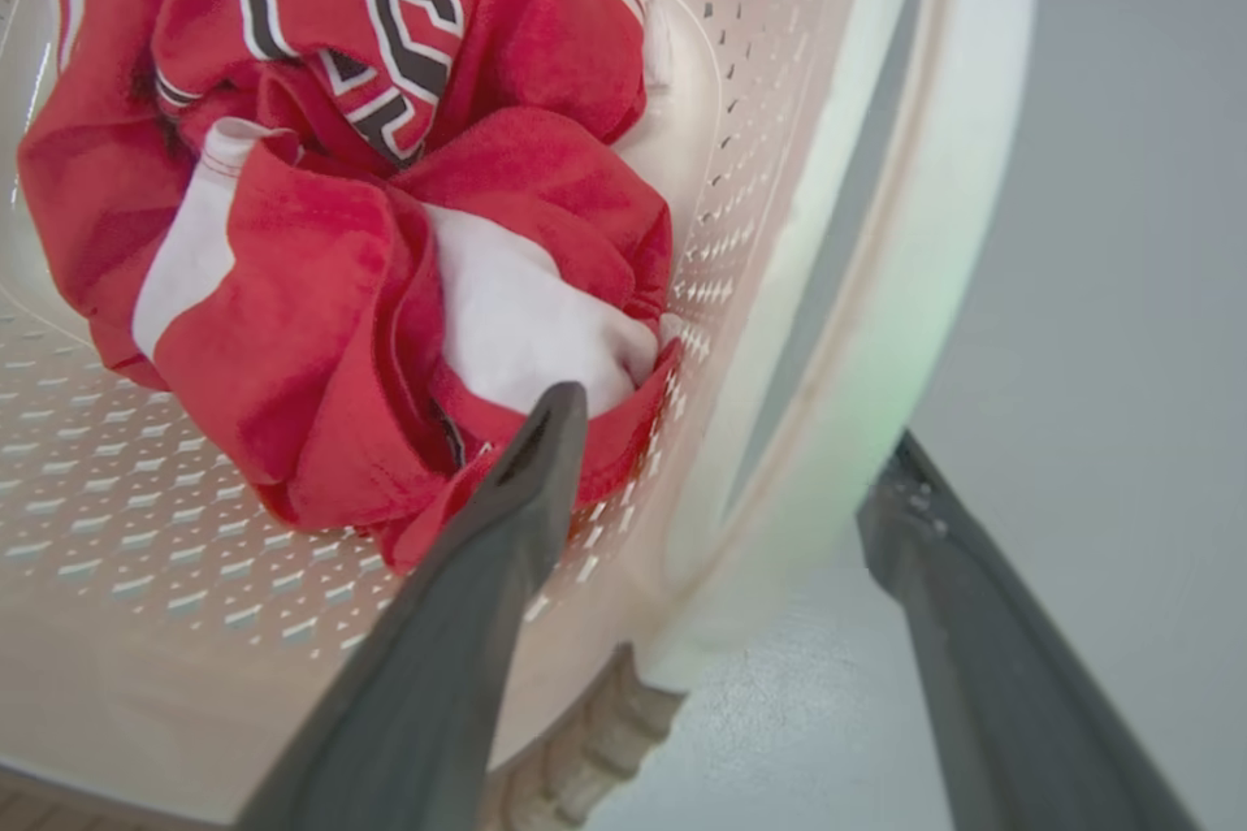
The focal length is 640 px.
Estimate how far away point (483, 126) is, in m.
0.177
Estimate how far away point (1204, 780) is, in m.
0.266
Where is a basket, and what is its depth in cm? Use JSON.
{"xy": [144, 600], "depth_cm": 15.7}
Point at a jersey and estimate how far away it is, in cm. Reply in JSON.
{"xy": [358, 236], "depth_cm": 15.1}
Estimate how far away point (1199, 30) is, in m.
0.251
